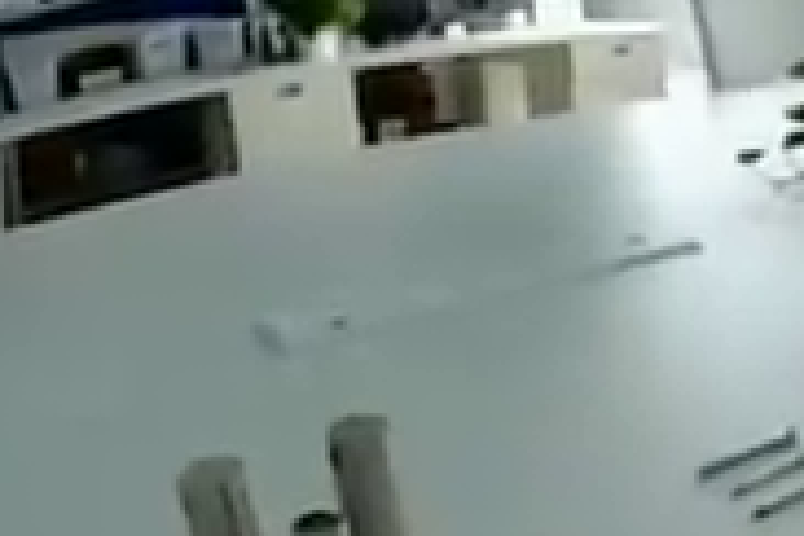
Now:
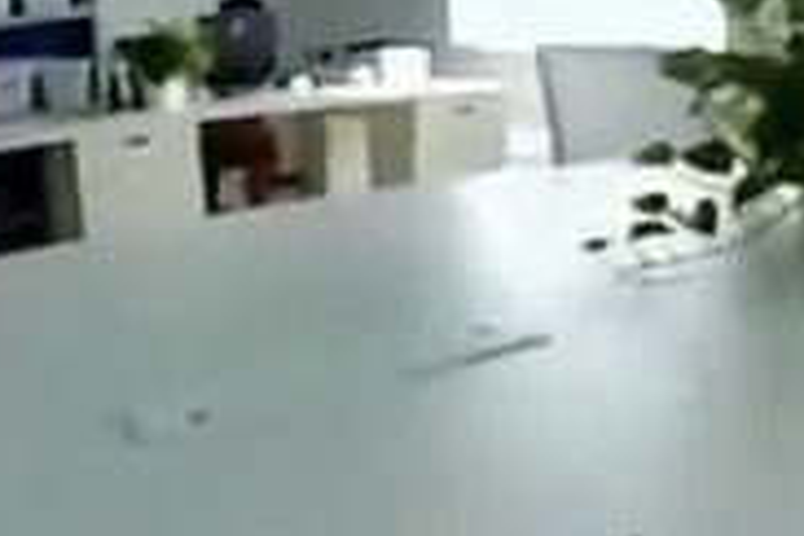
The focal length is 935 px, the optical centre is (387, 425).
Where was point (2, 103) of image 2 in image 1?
[154, 62]
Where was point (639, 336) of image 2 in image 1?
[795, 241]
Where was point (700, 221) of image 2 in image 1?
out of view
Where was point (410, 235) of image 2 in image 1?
[562, 152]
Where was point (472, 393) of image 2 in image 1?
[620, 297]
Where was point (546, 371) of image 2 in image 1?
[698, 275]
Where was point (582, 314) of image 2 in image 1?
[735, 222]
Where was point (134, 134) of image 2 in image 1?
[287, 83]
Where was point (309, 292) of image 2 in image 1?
[457, 209]
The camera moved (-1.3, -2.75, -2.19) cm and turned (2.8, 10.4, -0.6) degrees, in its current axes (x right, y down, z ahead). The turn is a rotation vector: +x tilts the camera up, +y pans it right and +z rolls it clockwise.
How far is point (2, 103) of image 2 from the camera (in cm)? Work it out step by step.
Match in image 1: (154, 62)
Lens distortion: too large to triangulate
Depth ≈ 449.7 cm
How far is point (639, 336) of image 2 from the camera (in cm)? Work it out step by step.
Match in image 1: (795, 241)
Lens distortion: too large to triangulate
Depth ≈ 65.6 cm
